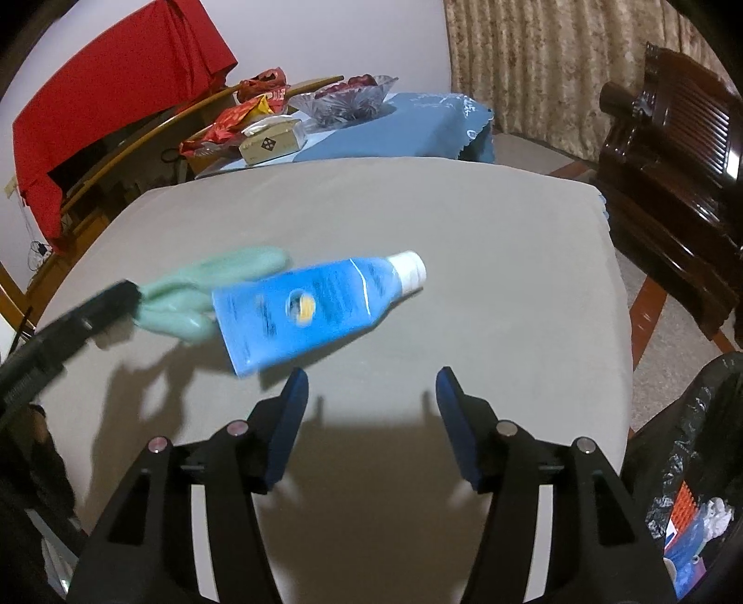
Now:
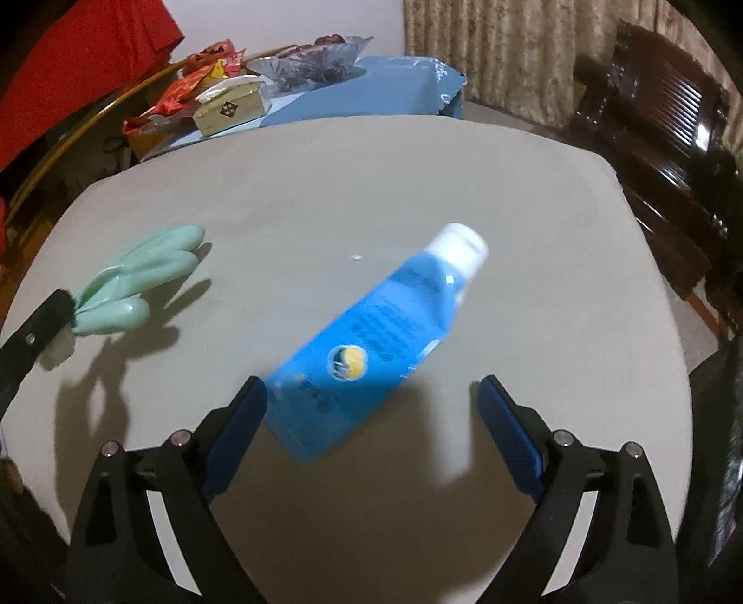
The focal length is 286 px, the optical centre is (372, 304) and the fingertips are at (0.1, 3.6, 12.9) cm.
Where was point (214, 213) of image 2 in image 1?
[251, 234]
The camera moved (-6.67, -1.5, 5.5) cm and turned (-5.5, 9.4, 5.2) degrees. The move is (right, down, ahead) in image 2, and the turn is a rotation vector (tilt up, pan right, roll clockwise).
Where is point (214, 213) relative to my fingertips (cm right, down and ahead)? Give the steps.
In image 1: (251, 234)
Lens distortion: too large to triangulate
Depth by eye ≈ 21.3 cm
Right of the camera ≈ -13.9 cm
Down from the camera ≈ -7.9 cm
Offset = (right, down, depth) − fingertips = (-13.9, -7.9, 21.3) − (0.1, 3.6, 12.9) = (-14.0, -11.5, 8.4) cm
Would closing now pinch that exact spot? no
